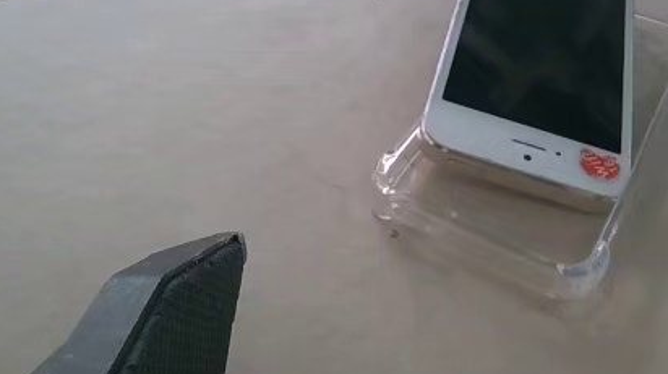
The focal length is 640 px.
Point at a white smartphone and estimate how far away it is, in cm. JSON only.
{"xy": [530, 97], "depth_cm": 17.2}
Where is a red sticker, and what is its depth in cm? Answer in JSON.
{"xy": [602, 167], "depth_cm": 16.2}
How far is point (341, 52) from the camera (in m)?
0.202
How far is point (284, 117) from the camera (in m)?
0.180
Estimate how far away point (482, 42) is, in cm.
18.2
